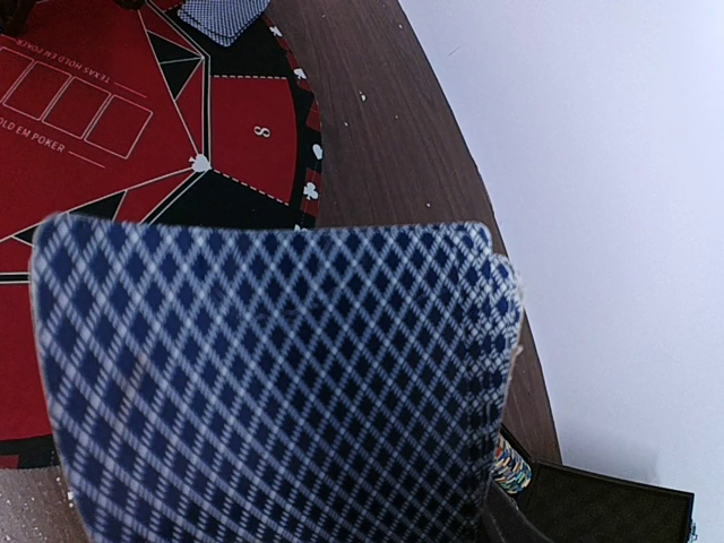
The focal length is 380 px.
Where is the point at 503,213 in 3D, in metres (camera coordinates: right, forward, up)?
(0.183, 0.492, 0.074)

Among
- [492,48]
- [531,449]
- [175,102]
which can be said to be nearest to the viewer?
[175,102]

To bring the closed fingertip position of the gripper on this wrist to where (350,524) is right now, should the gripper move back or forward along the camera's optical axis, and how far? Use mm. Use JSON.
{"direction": "back", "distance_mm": 40}

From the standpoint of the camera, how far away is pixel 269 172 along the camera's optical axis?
0.948 ft

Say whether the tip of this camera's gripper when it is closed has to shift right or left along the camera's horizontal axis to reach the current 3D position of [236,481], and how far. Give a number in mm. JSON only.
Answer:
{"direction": "left", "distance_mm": 19}

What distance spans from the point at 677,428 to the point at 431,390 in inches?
20.28

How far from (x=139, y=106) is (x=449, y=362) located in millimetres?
281

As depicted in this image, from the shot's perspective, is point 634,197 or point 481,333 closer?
point 481,333

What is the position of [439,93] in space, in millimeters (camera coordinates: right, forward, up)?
(102, 501, 248)

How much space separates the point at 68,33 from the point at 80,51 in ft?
0.081

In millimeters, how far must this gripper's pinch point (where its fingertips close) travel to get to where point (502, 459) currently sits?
281

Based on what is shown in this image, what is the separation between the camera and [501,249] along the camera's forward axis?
1.598 feet

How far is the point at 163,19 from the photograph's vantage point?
0.255 m

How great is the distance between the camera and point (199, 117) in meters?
0.260

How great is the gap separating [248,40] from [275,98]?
0.240ft

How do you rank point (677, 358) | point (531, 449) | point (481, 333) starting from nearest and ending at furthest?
point (481, 333)
point (677, 358)
point (531, 449)

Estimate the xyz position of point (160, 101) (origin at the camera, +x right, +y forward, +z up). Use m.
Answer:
(-0.156, 0.242, 0.126)

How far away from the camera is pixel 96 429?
0.037 metres

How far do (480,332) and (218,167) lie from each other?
9.94 inches

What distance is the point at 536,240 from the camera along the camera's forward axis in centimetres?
46.6

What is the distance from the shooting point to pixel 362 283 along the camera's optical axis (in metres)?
0.053

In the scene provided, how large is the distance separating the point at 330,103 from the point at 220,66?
0.385ft

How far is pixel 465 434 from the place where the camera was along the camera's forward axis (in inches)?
2.37

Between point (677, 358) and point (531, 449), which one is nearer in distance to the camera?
point (677, 358)

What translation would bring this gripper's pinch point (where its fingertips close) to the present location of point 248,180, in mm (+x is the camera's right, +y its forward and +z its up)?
(-92, 183, 121)

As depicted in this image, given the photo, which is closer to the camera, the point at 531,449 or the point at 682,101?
the point at 682,101

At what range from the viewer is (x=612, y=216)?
390mm
